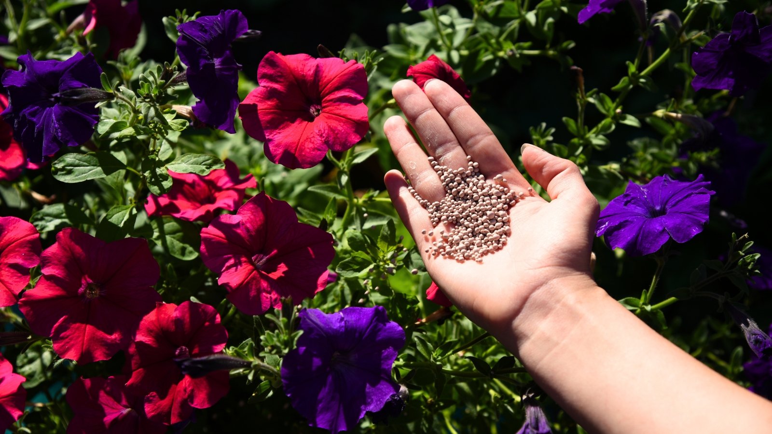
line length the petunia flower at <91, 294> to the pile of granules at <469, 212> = 24.8 cm
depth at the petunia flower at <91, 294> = 50.9 cm
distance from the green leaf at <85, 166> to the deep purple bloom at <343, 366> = 21.0 cm
